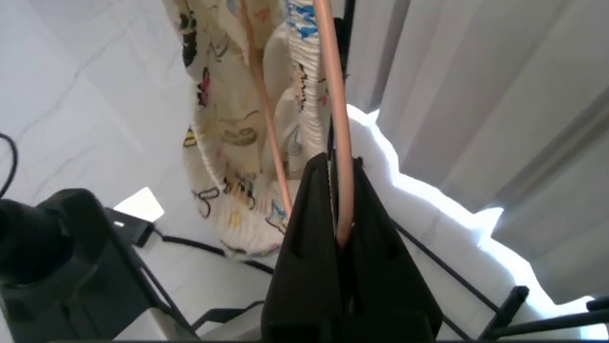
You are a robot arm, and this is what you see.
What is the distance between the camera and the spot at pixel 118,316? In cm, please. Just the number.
34.1
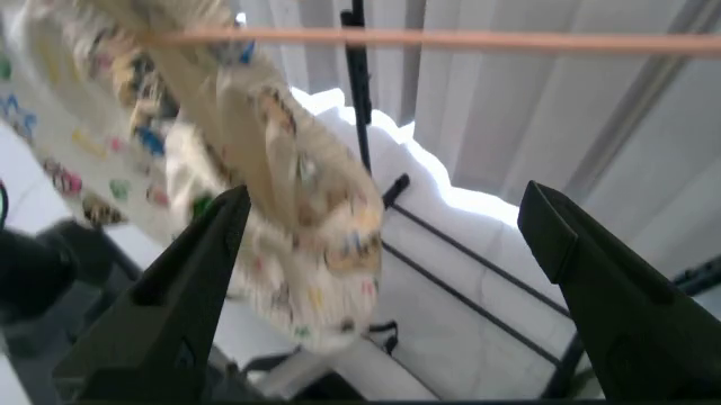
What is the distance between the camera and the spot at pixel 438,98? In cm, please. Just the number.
116.0
